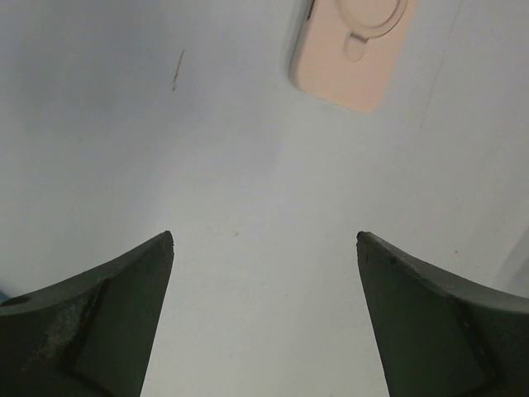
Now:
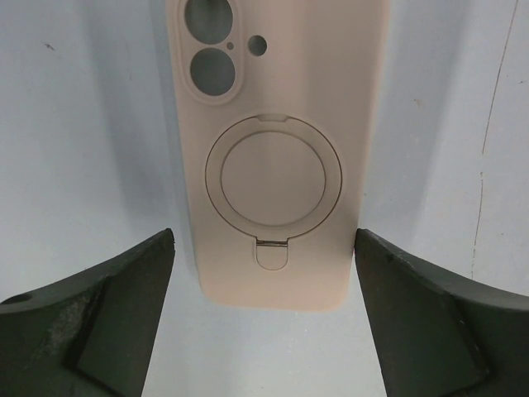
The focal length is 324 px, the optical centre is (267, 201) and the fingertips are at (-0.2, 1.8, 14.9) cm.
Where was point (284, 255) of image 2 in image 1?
[362, 51]
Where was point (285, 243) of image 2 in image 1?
[365, 41]
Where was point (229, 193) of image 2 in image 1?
out of view
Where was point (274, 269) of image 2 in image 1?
[352, 61]
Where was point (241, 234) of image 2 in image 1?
[344, 26]
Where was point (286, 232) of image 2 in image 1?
[370, 33]
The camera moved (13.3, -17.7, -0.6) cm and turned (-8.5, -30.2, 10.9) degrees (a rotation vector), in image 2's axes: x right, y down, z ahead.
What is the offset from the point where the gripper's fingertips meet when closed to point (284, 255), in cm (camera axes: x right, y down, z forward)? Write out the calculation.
In image 1: (362, 51)
Lens distortion: small
Without the rotation = (362, 51) rotated by (8.5, 30.2, -10.9) degrees = (576, -132)
Shift in y = -132 - 255 = -387 px
Pixels from centre = -132 - 201 = -333 px
Depth = (focal length * move down - pixels from centre * move ahead) / shift = (324 * (-17.7) - (-333) * (-0.6)) / (-387) = (-5734.8 - 199.8) / (-387) = -5934.6 / (-387) = 15.3 cm
Right of the camera = (x - centre x) * depth / focal length = (284 - 267) * 15.3 / 324 = 0.8 cm
Down from the camera = (y - centre y) * depth / focal length = (255 - 201) * 15.3 / 324 = 2.6 cm
From the fingertips = (right, down, depth) - fingertips = (0.8, 2.6, 15.3) - (-0.2, 1.8, 14.9) = (1.0, 0.8, 0.4) cm
Between the fingers? yes
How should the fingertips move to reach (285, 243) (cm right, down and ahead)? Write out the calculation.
In image 1: (365, 41)
Lens distortion: small
Without the rotation = (365, 41) rotated by (8.5, 30.2, -10.9) degrees = (581, -151)
Shift in y = -151 - 243 = -394 px
Pixels from centre = -151 - 201 = -352 px
Depth = (focal length * move down - pixels from centre * move ahead) / shift = (324 * (-17.7) - (-352) * (-0.6)) / (-394) = (-5734.8 - 211.2) / (-394) = -5946 / (-394) = 15.1 cm
Right of the camera = (x - centre x) * depth / focal length = (285 - 267) * 15.1 / 324 = 0.8 cm
Down from the camera = (y - centre y) * depth / focal length = (243 - 201) * 15.1 / 324 = 2.0 cm
From the fingertips = (right, down, depth) - fingertips = (0.8, 2.0, 15.1) - (-0.2, 1.8, 14.9) = (1.0, 0.2, 0.2) cm
Between the fingers? yes
